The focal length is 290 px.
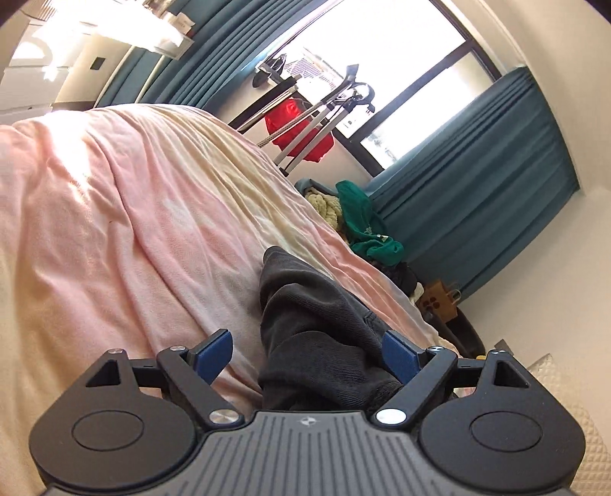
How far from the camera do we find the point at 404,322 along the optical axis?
79.6cm

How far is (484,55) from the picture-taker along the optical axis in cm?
144.2

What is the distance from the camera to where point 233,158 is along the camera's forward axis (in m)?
0.568

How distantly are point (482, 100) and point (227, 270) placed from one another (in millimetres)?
2064

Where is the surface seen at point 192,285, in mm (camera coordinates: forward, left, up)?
(269, 116, -19)

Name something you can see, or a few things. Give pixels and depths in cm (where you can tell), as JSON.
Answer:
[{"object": "red garment", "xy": [298, 129]}, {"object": "brown paper bag", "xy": [438, 301], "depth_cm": 189.2}, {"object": "pink bed sheet", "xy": [133, 213], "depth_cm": 25.1}, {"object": "green garment", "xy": [366, 225], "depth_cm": 172.7}, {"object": "dark grey-black garment", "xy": [313, 316]}]

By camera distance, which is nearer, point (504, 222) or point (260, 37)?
point (260, 37)

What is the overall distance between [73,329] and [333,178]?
1.894 m

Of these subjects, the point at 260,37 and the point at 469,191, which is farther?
the point at 469,191

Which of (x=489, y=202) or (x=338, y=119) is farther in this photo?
(x=489, y=202)

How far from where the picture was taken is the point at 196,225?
1.155 feet

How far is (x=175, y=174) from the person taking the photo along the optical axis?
0.378m

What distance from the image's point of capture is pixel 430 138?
161.4cm

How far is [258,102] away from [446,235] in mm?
1630

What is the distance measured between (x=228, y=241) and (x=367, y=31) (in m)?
2.070

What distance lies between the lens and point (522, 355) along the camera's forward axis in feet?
4.727

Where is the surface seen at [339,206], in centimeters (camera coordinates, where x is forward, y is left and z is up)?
(166.8, -18.5, 35.6)

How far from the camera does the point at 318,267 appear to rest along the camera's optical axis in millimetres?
602
